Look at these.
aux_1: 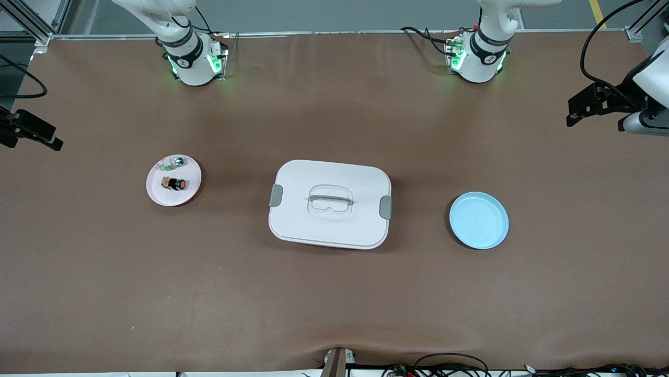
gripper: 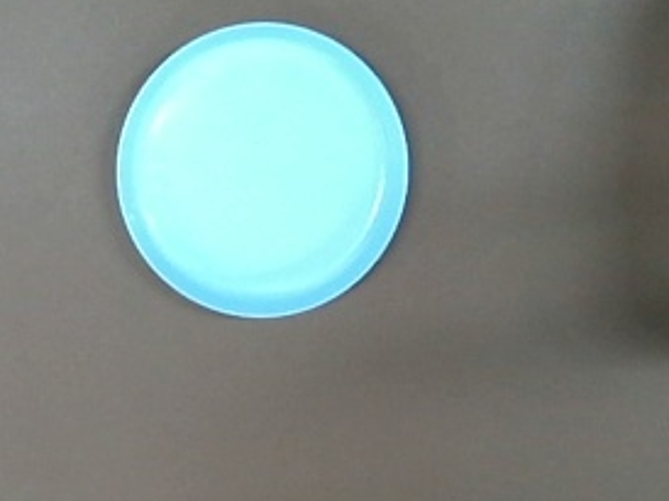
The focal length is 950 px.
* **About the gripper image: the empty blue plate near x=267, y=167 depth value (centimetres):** 61.4
